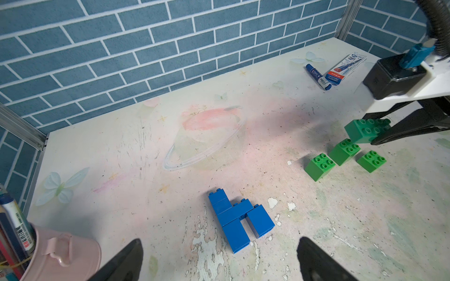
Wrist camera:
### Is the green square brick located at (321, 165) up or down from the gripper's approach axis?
Down

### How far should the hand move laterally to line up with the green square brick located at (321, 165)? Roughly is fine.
Right: 194 mm

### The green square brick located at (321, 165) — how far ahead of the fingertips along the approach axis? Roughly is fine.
194 mm

